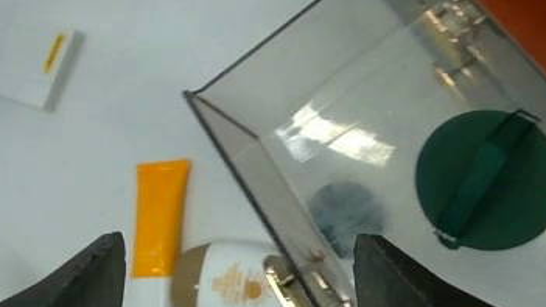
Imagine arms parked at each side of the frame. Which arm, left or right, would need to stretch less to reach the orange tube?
Left.
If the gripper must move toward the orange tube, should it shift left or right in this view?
Left.
